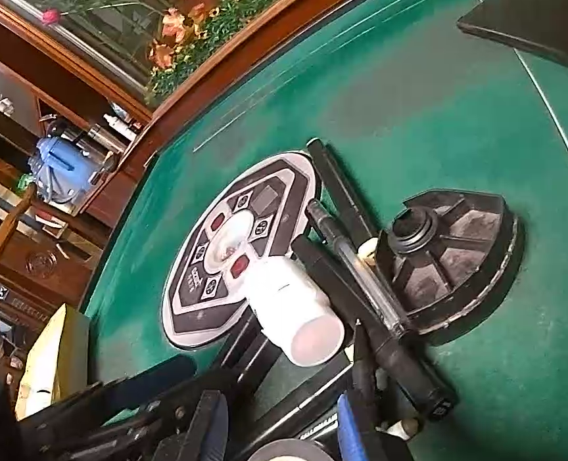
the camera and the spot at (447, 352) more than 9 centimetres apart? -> Yes
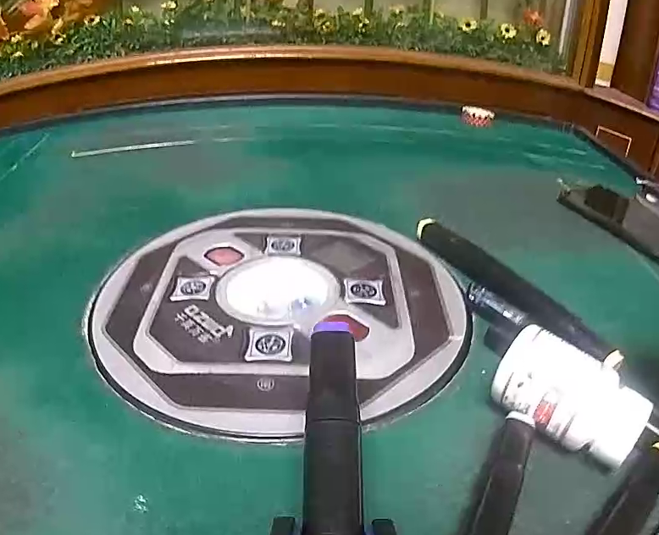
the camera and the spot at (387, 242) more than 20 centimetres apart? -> Yes
